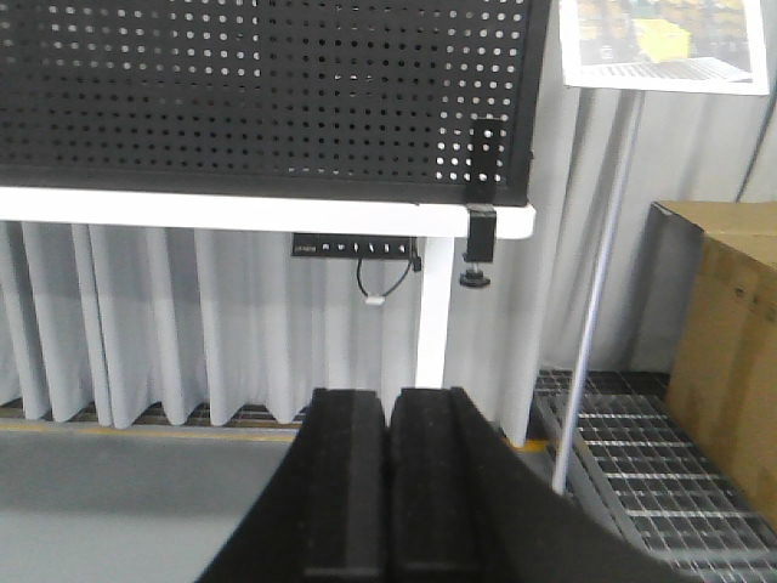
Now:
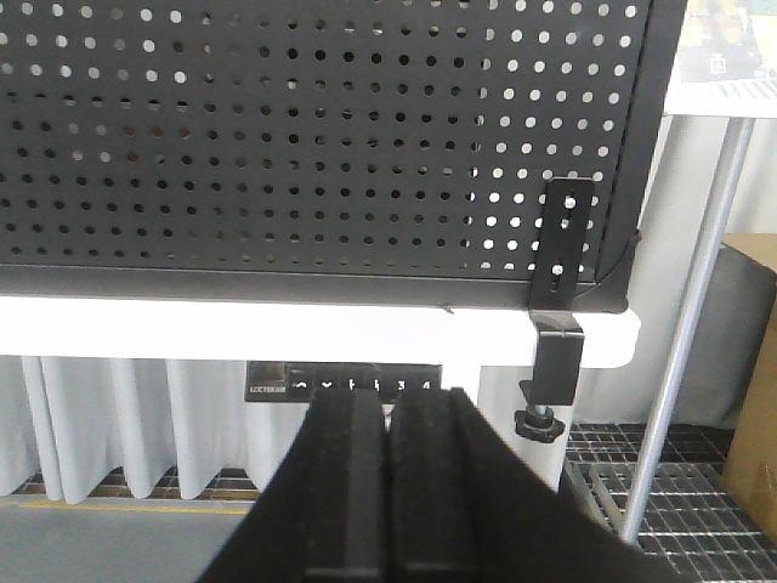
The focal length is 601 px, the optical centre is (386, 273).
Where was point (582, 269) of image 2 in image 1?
[498, 177]
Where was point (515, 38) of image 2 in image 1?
[450, 33]
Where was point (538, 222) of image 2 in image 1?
[469, 147]
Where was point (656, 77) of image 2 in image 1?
[535, 55]
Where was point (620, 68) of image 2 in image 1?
[513, 51]
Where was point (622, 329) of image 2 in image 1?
[524, 215]
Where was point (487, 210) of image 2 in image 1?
[438, 139]
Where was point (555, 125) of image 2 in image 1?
[477, 85]
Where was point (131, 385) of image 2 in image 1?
[172, 328]
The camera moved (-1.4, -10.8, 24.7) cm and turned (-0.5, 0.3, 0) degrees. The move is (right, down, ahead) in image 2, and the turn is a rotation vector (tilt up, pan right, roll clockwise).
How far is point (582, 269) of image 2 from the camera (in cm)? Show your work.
Same point in image 1: (498, 177)
Lens distortion: small
With the camera's turn undone = (498, 177) rotated by (0.5, -0.3, 0) degrees = (495, 172)
Parallax in y = 172 − 269 = -97 px
Pixels from centre = 172 − 273 = -101 px
Depth = (focal length × move down − pixels from centre × move ahead) ÷ parallax = (601 × (-10.8) − (-101) × 24.7) ÷ (-97) = (-6490.8 − (-2494.7)) ÷ (-97) = -3996.1 ÷ (-97) = 41.2 cm
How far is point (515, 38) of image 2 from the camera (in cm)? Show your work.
Same point in image 1: (450, 33)
Lens distortion: small
With the camera's turn undone = (450, 33) rotated by (0.5, -0.3, 0) degrees = (447, 27)
Parallax in x = 447 − 515 = -68 px
Pixels from centre = 447 − 386 = 61 px
Depth = (focal length × move right − pixels from centre × move ahead) ÷ parallax = (601 × (-1.4) − 61 × 24.7) ÷ (-68) = (-841.4 − 1506.7) ÷ (-68) = -2348.1 ÷ (-68) = 34.5 cm
